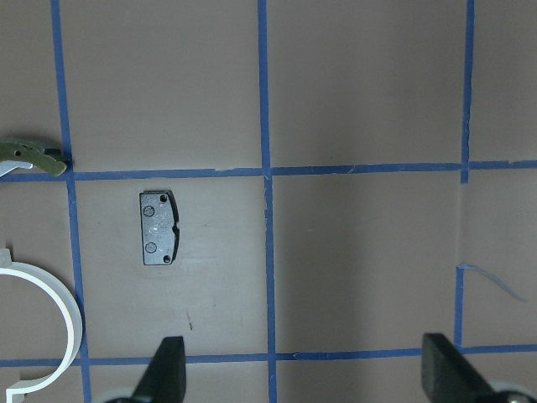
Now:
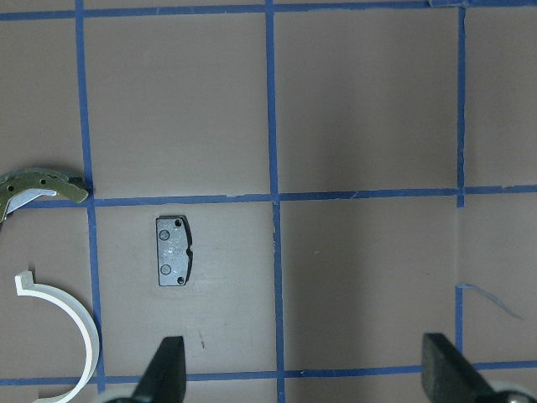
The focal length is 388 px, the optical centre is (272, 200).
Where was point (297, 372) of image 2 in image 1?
[289, 355]
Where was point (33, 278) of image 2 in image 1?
[11, 256]
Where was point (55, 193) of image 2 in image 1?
[31, 166]
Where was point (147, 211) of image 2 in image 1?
[130, 186]
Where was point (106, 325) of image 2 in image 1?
[89, 305]
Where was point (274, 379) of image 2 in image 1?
[265, 362]
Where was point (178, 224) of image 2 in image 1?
[163, 200]
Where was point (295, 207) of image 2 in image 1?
[288, 183]
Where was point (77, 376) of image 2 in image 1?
[59, 357]
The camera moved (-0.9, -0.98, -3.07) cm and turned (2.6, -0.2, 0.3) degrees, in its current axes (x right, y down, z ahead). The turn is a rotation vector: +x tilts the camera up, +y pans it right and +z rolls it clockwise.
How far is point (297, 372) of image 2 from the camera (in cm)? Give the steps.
Match in image 1: (289, 355)
Lens distortion: small
With the camera's turn undone = (289, 355) rotated by (-2.6, 0.2, -0.3) degrees = (292, 376)
Parallax in x = 292 - 297 = -5 px, too small to triangulate
Estimated depth ≈ 52.3 cm
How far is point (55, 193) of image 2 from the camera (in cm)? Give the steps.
Match in image 1: (31, 166)
Lens distortion: small
With the camera's turn undone = (31, 166) rotated by (-2.6, 0.2, -0.3) degrees = (33, 185)
Parallax in x = 33 - 55 = -22 px
Pixels from centre = 33 - 272 = -239 px
Depth = (focal length · move right - pixels from centre · move ahead) / parallax = (388 · (-0.9) - (-239) · (-3.07)) / (-22) = (-349.2 - 733.73) / (-22) = -1082.93 / (-22) = 49.2 cm
